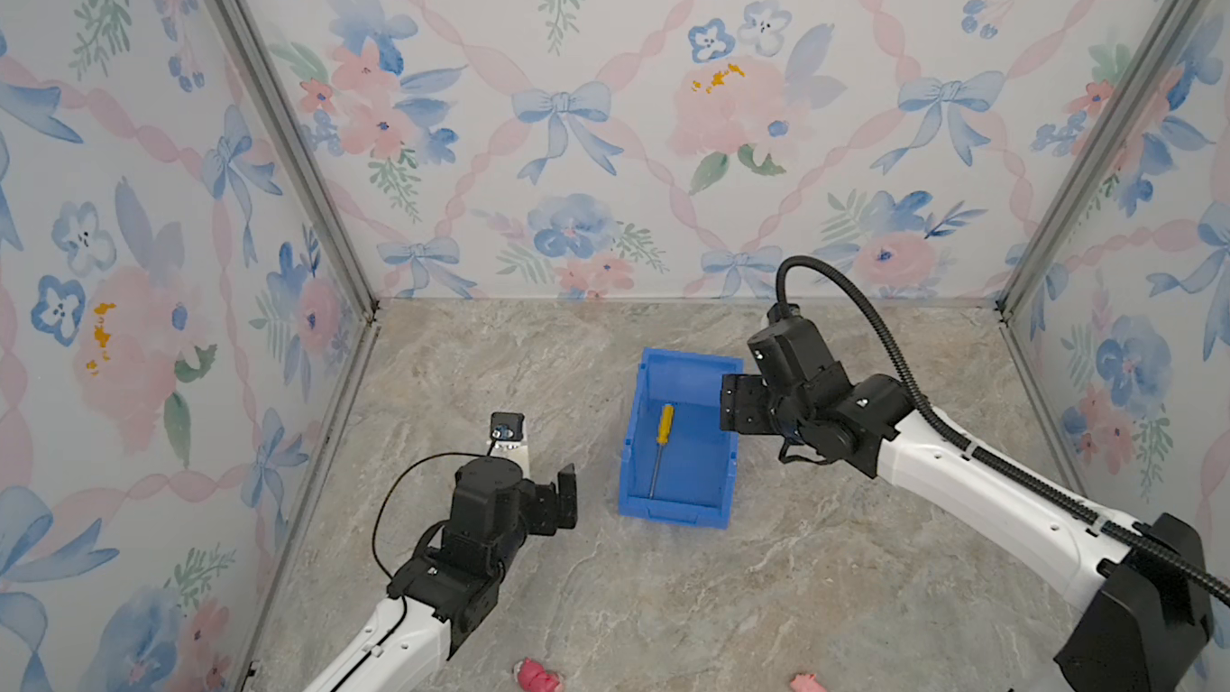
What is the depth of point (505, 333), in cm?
118.5
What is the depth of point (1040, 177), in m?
1.06
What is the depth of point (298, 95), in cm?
95.0
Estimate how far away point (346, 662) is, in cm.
51.0
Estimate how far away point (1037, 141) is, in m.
1.01
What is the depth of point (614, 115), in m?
0.98
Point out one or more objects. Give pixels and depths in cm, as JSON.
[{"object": "magenta pink toy", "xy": [544, 687], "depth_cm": 79.1}]
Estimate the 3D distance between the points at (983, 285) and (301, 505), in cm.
121.9
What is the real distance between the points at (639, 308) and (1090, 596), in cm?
88.2
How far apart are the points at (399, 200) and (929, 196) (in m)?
0.86
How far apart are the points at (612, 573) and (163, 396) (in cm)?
56.9
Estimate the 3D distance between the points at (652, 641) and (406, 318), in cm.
71.9
